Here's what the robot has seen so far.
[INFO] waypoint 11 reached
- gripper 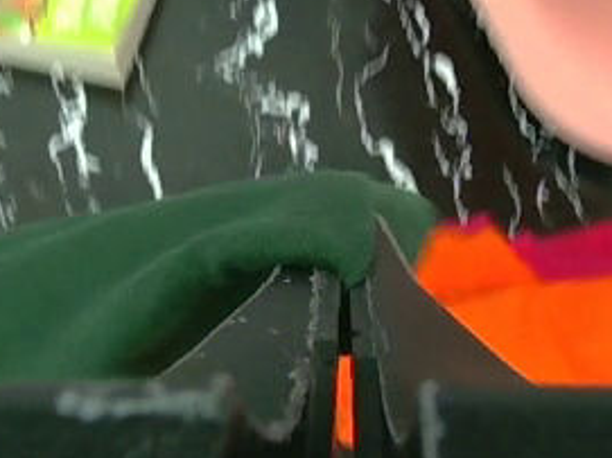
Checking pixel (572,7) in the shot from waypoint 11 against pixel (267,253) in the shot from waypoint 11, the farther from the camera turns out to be pixel (572,7) in the shot from waypoint 11.
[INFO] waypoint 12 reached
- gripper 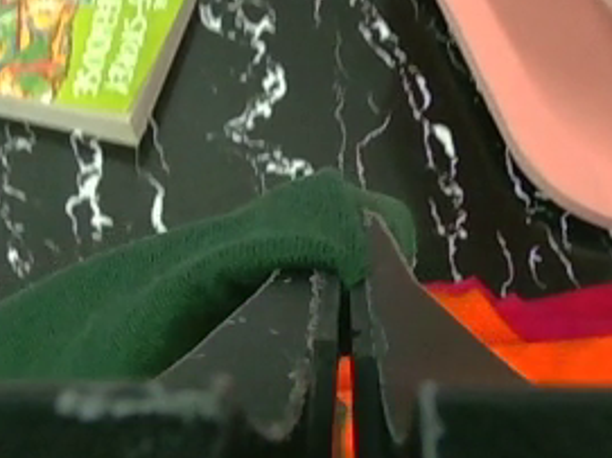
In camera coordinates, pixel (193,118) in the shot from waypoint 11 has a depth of 55.8 centimeters.
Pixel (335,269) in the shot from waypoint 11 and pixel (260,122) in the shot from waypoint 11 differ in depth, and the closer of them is pixel (335,269) in the shot from waypoint 11.
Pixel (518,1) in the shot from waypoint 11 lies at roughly 55.8 centimeters from the camera.
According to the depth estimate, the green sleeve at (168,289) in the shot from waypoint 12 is 13.5 centimeters from the camera.
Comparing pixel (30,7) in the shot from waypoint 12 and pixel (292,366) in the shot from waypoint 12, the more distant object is pixel (30,7) in the shot from waypoint 12.
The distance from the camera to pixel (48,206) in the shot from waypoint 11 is 53.6 centimeters.
